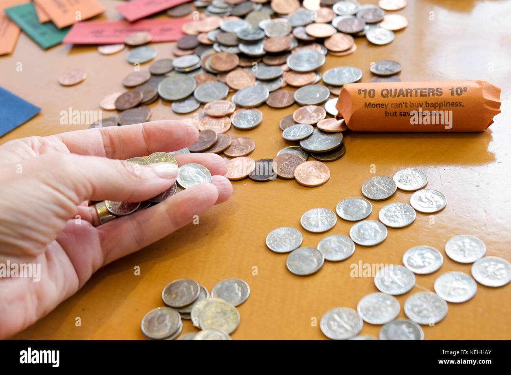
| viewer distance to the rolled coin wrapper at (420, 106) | 34.3cm |
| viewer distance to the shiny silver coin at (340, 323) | 27.6cm |
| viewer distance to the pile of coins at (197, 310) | 28.5cm |
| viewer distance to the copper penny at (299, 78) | 40.6cm |
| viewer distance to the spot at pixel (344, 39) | 43.5cm |
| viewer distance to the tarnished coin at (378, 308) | 27.8cm |
